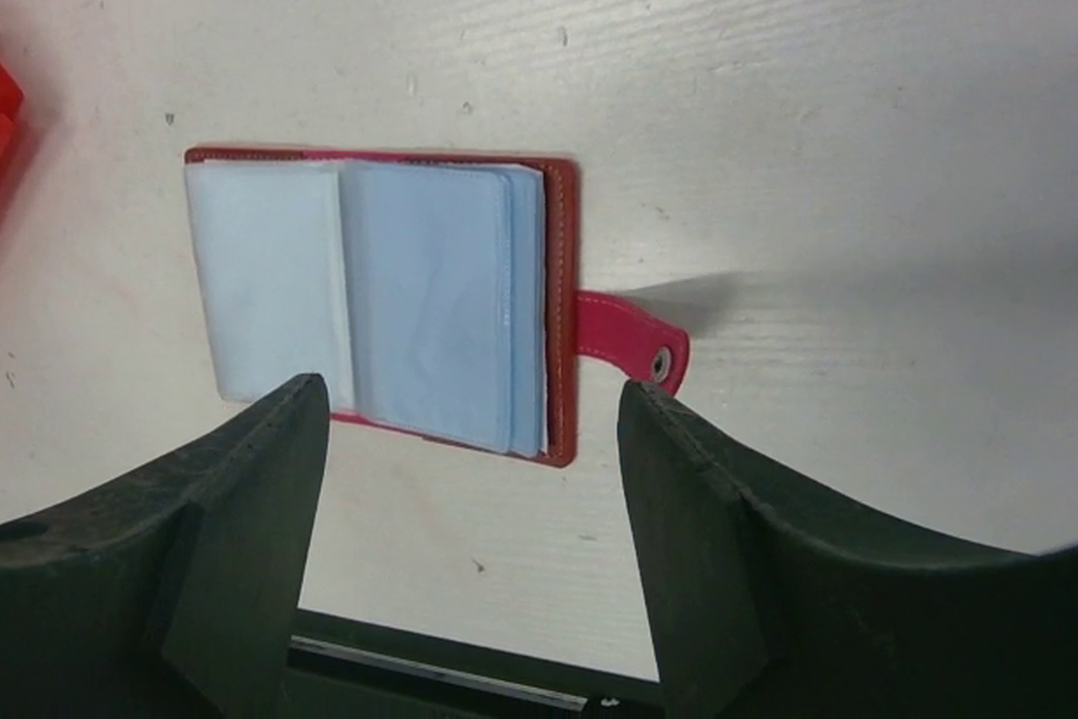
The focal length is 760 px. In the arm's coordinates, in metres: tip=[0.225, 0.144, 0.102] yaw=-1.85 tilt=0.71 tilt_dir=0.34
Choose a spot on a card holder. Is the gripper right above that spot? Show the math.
Card holder: at (596, 325)
Going straight down, the gripper lands at: (619, 265)
Gap right in the picture ~ -0.005 m
Gap up in the picture ~ -0.019 m
Picture right, in the arm's axes = (cos(yaw), sin(yaw)) = (cos(-1.85), sin(-1.85)) = (-0.276, -0.961)
Picture up, in the arm's axes = (-sin(yaw), cos(yaw)) = (0.961, -0.276)
Move = gap right * picture right + gap up * picture up = -0.005 * (-0.276, -0.961) + (-0.019) * (0.961, -0.276) = (-0.017, 0.010) m
New position = tip + move = (0.225, 0.144) + (-0.017, 0.010) = (0.208, 0.154) m
Distance to move = sqrt((-0.017)**2 + 0.010**2) = 0.01972 m
Lined up (within 0.02 m)? 0.01972 < 0.02, so yes
